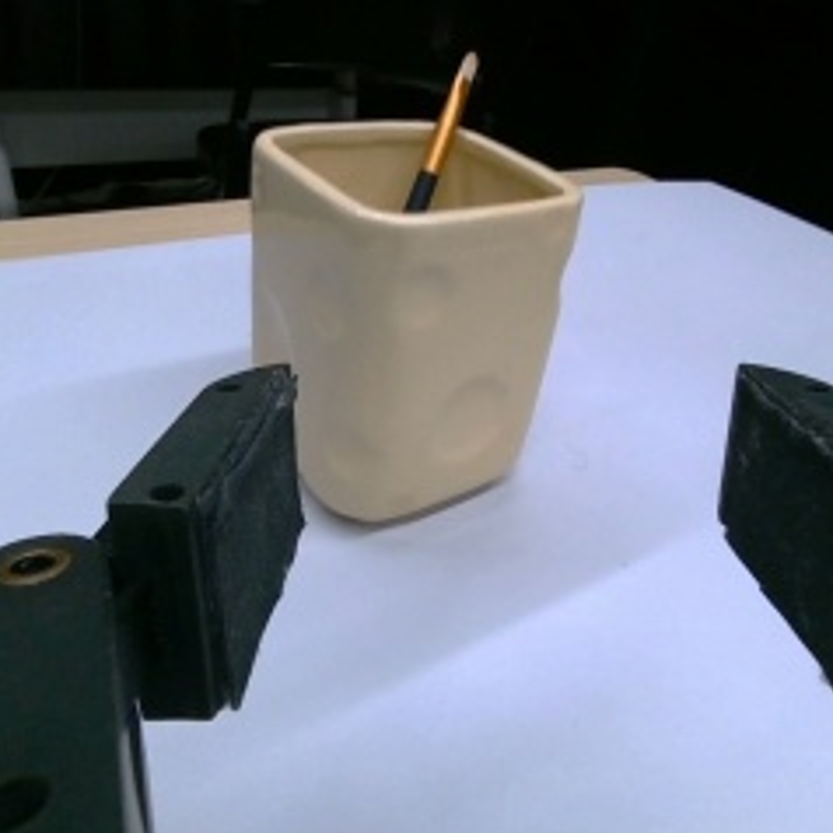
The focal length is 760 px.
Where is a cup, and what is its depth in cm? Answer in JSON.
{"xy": [404, 299], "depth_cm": 20.2}
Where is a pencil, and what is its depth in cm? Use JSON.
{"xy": [421, 187], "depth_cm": 25.9}
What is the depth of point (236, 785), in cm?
18.3
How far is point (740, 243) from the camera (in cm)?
55.0
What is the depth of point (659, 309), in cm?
43.9
